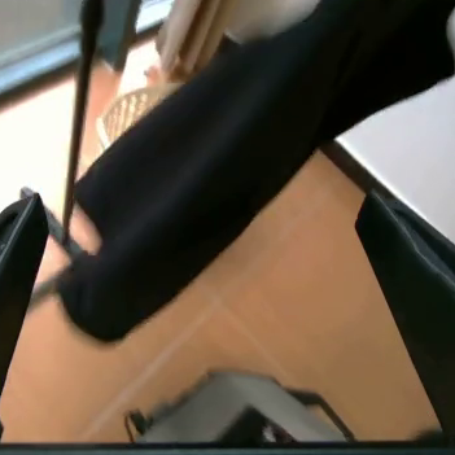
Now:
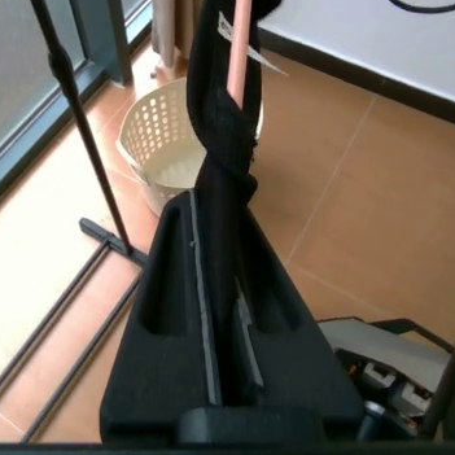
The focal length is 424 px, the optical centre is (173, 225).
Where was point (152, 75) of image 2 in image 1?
[145, 72]
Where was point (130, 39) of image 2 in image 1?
[138, 28]
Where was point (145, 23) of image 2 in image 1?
[157, 19]
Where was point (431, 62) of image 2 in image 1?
[398, 163]
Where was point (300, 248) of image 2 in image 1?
[233, 291]
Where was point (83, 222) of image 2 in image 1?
[25, 191]
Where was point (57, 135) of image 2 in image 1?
[27, 90]
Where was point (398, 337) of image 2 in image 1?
[304, 408]
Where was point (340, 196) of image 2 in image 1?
[284, 254]
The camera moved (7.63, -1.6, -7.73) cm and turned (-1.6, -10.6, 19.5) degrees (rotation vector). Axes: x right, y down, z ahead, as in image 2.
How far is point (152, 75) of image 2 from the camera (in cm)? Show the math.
Same point in image 1: (145, 72)
Lens distortion: small
Without the rotation = (145, 72) rotated by (1.6, 10.6, -19.5) degrees = (170, 65)
Parallax in x = 170 − 152 = 18 px
Pixels from centre = 170 − 173 = -3 px
Depth = (focal length × move right − pixels from centre × move ahead) ÷ parallax = (424 × 7.63 − (-3) × (-7.73)) ÷ 18 = (3235.12 − 23.19) ÷ 18 = 3211.93 ÷ 18 = 178.4 cm
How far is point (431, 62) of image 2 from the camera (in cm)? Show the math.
Same point in image 1: (398, 163)
Lens distortion: small
Without the rotation = (398, 163) rotated by (1.6, 10.6, -19.5) degrees = (469, 47)
Parallax in x = 469 − 431 = 38 px
Pixels from centre = 469 − 173 = 296 px
Depth = (focal length × move right − pixels from centre × move ahead) ÷ parallax = (424 × 7.63 − 296 × (-7.73)) ÷ 38 = (3235.12 − (-2288.08)) ÷ 38 = 5523.2 ÷ 38 = 145.3 cm
